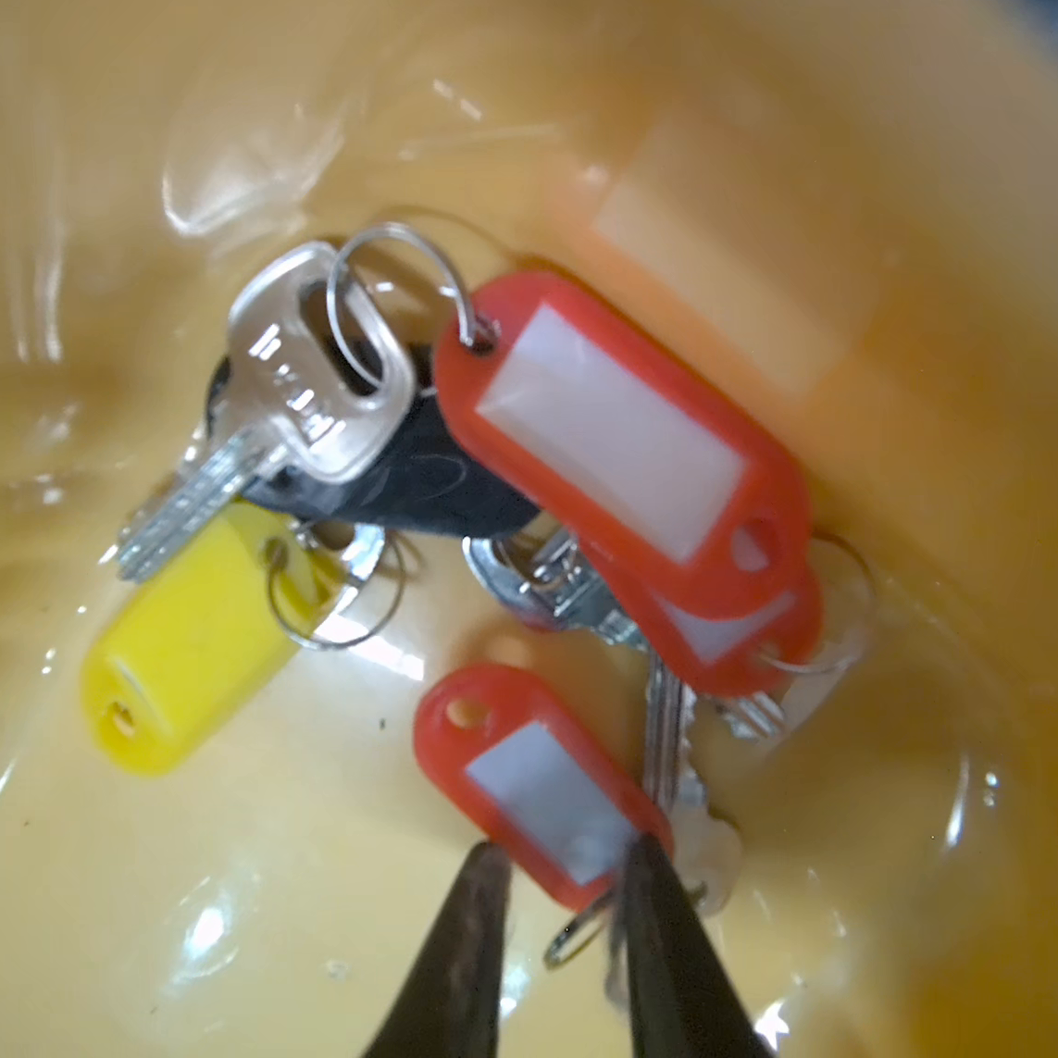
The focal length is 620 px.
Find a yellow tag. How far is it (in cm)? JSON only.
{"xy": [191, 647], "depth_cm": 9.0}
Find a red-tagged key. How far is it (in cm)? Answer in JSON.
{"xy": [505, 751], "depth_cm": 9.0}
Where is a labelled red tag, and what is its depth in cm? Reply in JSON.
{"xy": [709, 651], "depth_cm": 8.0}
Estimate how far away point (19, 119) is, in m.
0.070
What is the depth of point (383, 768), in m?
0.099
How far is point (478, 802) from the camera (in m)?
0.091
